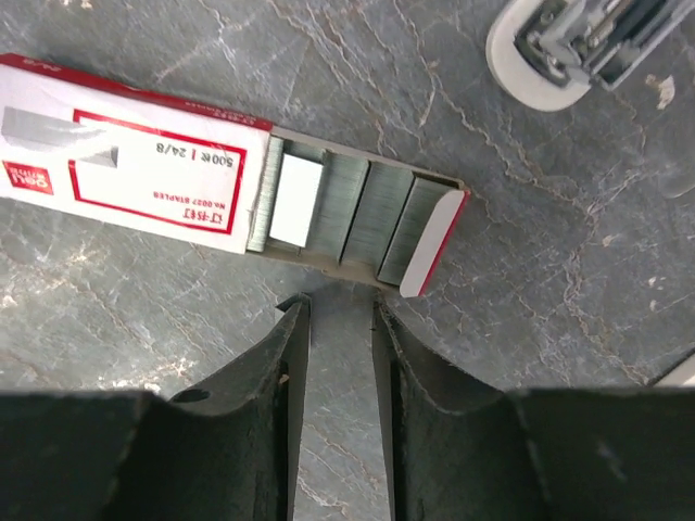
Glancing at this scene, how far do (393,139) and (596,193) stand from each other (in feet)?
0.217

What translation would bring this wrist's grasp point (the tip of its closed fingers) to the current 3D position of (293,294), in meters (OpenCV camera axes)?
(-0.016, -0.006, 0.001)

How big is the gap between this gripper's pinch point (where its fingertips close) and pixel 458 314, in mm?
44

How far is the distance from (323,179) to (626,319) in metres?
0.123

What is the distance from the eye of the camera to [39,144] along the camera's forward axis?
104mm

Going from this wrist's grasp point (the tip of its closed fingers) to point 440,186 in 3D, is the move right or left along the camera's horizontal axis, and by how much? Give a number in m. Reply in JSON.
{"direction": "right", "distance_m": 0.029}

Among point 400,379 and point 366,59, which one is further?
point 366,59

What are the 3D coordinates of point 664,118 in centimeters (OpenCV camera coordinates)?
(9.1, -4.1, 12.0)

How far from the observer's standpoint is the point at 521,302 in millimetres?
151

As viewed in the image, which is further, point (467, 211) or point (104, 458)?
point (467, 211)

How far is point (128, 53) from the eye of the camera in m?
0.113

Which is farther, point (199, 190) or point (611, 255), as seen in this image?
point (611, 255)

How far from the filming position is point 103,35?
0.363ft

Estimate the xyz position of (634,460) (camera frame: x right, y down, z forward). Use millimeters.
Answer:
(21, 15, 31)

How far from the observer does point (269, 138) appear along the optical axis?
114mm

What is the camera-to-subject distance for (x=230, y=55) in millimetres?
113

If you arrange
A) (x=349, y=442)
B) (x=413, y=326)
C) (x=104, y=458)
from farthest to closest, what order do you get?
(x=349, y=442)
(x=413, y=326)
(x=104, y=458)

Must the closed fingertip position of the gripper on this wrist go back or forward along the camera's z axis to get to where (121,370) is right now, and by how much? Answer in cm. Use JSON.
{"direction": "forward", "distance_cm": 2.0}

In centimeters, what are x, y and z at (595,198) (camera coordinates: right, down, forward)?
(7.8, -2.0, 13.2)

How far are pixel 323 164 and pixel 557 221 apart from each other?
0.078 metres

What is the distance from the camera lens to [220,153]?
11.3cm

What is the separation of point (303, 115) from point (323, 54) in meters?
0.017

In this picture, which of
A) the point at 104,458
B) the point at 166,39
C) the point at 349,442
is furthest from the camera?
the point at 349,442

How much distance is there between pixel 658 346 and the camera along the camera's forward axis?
161 mm

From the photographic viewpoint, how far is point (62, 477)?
1.19 inches

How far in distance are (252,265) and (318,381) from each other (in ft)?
0.190

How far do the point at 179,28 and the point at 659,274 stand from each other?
16.9 centimetres
